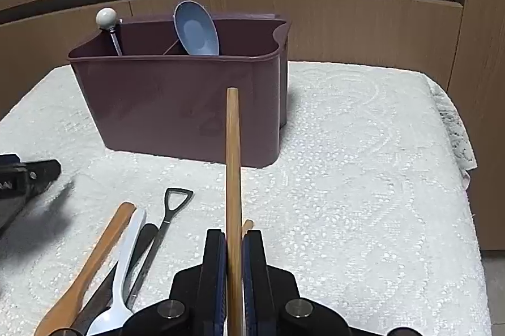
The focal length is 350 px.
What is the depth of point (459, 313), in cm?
17.4
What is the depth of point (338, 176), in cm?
28.0
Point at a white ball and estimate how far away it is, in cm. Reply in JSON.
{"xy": [107, 18], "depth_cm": 30.8}
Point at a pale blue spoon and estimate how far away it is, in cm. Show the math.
Location: (196, 28)
Endpoints: (177, 35), (215, 24)
Size in the image = sqrt((215 - 177)^2 + (35 - 24)^2) = 40 px
True size ≈ 3.5 cm
Depth = focal length * true size / size in the image = 350 * 3.5 / 40 = 30.6 cm
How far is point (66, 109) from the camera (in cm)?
41.0
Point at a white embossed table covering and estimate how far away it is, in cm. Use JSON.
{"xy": [376, 218], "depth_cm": 24.3}
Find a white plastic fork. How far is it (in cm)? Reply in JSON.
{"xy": [120, 285], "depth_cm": 21.4}
